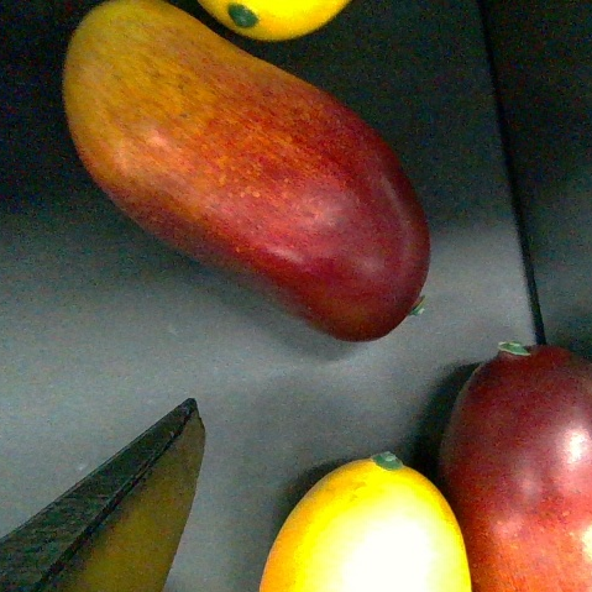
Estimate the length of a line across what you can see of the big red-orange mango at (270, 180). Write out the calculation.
Actual size ≈ 11.0 cm
Edges: (64, 62), (426, 270)
Apparent size = √((426 - 64)² + (270 - 62)²) = 418 px
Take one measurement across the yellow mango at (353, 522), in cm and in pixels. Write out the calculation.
Actual size ≈ 4.7 cm
Edges: (284, 522), (456, 522)
Apparent size = 456 - 284 = 172 px
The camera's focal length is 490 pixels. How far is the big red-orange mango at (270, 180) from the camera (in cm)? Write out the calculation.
Distance from the camera = focal length × actual size / apparent size = 490 × 11.0 / 418 = 12.9 cm
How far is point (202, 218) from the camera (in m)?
0.120
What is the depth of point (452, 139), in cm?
19.0
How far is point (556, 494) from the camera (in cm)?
12.7
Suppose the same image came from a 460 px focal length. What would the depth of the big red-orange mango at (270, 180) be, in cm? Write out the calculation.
Distance from the camera = focal length × actual size / apparent size = 460 × 11.0 / 418 = 12.1 cm
